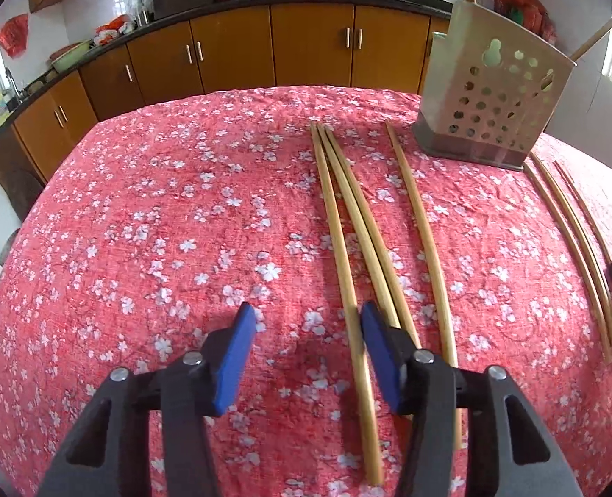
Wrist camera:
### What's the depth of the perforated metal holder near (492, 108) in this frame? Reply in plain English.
Around 152 mm.

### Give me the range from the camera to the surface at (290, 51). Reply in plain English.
It's 969 mm away.

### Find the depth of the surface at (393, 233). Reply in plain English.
155 mm.

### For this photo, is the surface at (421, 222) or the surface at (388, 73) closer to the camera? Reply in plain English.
The surface at (421, 222) sits closer.

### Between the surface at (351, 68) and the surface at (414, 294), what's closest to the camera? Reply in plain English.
The surface at (414, 294).

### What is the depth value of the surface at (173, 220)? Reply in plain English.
I'd estimate 165 mm.

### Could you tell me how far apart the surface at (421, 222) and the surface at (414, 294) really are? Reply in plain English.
I'd say 50 mm.

